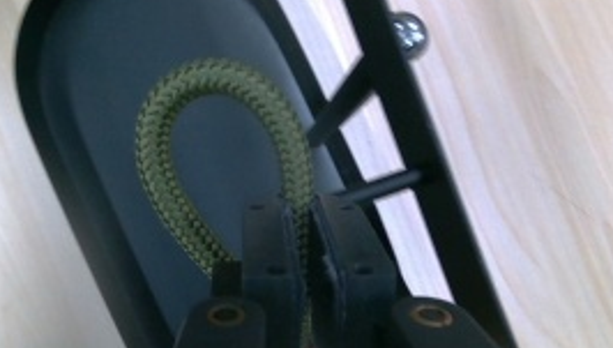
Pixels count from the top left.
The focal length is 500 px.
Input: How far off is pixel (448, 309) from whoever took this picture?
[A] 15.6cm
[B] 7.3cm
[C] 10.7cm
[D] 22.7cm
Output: [B] 7.3cm
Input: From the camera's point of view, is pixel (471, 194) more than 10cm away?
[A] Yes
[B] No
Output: [A] Yes
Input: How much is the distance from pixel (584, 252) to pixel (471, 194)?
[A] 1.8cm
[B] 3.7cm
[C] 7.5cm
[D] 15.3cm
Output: [C] 7.5cm
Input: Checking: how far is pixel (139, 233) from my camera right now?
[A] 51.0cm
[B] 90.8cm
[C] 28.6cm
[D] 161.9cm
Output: [C] 28.6cm
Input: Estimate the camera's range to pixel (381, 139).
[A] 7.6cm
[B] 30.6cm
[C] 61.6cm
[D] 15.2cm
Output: [B] 30.6cm
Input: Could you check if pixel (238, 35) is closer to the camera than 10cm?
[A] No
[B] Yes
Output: [A] No
